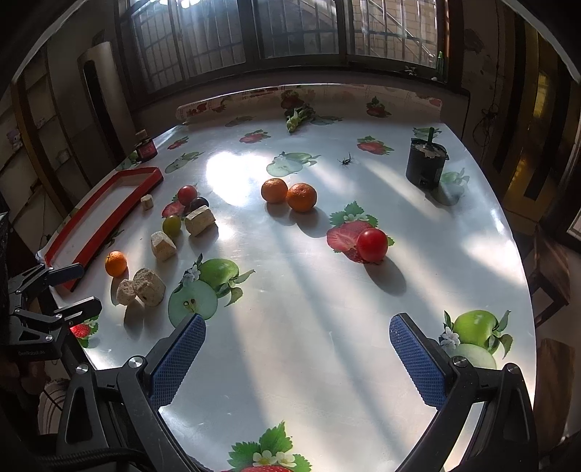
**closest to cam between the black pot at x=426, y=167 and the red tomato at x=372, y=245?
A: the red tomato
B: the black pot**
A: the red tomato

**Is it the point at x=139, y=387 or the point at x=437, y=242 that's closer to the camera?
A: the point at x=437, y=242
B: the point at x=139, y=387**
B: the point at x=139, y=387

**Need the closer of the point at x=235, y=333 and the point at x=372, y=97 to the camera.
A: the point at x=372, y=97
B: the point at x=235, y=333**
B: the point at x=235, y=333

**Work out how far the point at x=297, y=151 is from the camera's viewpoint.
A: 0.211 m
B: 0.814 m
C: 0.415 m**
C: 0.415 m

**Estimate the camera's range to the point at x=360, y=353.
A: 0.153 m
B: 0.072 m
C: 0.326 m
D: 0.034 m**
A: 0.153 m

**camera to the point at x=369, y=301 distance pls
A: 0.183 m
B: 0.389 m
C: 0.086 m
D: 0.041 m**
A: 0.183 m

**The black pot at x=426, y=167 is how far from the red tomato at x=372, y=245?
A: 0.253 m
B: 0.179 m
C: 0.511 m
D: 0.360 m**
B: 0.179 m

